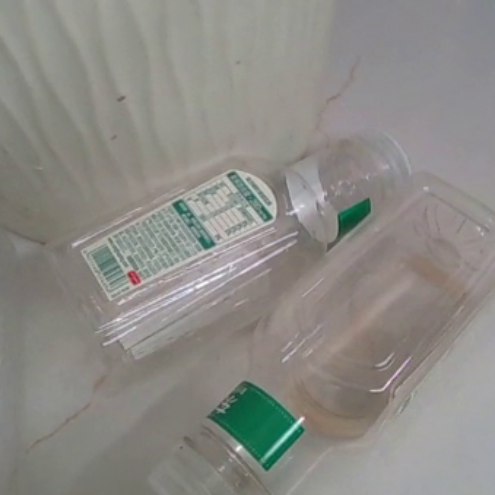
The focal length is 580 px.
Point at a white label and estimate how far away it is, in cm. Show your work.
Location: (231, 205)
Edges: (96, 273), (269, 187)
Span in the image = sqrt((269 - 96)**2 + (273 - 187)**2) = 193 px
Actual span ~ 7.6 cm
Distance from the camera = focal length * actual span / span in the image = 580 * 7.6 / 193 = 22.8 cm
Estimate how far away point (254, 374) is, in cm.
21.8
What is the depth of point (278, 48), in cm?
22.0
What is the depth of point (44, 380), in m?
0.25
